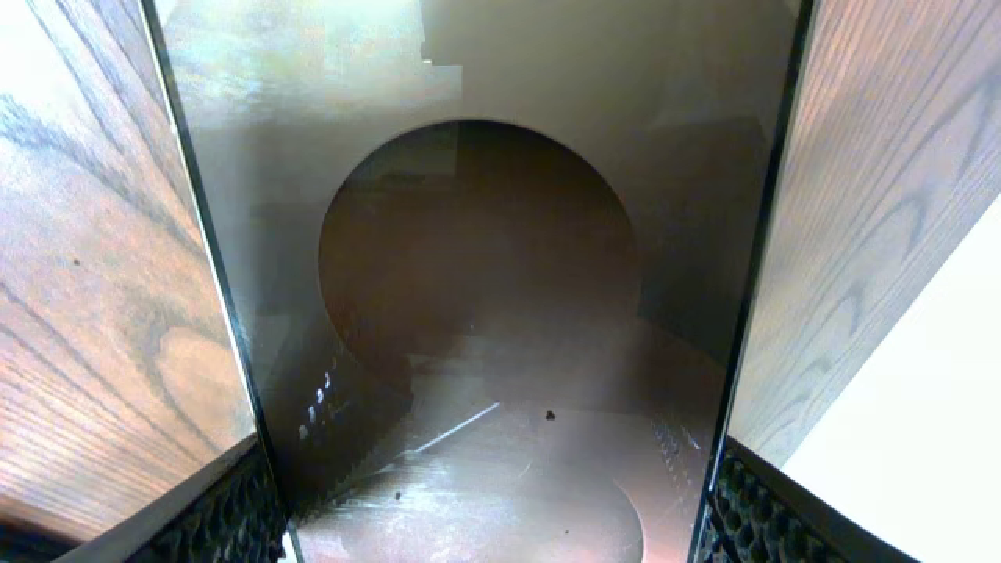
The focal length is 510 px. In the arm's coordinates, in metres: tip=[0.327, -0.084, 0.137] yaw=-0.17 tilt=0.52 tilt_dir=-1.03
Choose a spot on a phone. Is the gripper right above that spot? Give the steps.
Phone: at (501, 313)
Going straight down, the gripper lands at: (499, 462)
Offset right in the image ≈ 0.003 m
Offset up in the image ≈ 0.033 m
Image right, in the arm's axes = (cos(yaw), sin(yaw)) = (cos(-0.17), sin(-0.17)) = (0.986, -0.169)
Image up, in the arm's axes = (-sin(yaw), cos(yaw)) = (0.169, 0.986)
Move = offset right × image right + offset up × image up = 0.003 × (0.986, -0.169) + 0.033 × (0.169, 0.986) = (0.009, 0.032) m
Target = tip + move = (0.327, -0.084) + (0.009, 0.032) = (0.336, -0.052) m
Distance to move = √(0.009² + 0.032²) = 0.033 m
Lined up (within 0.02 m)? 0.033 ≥ 0.02, so no
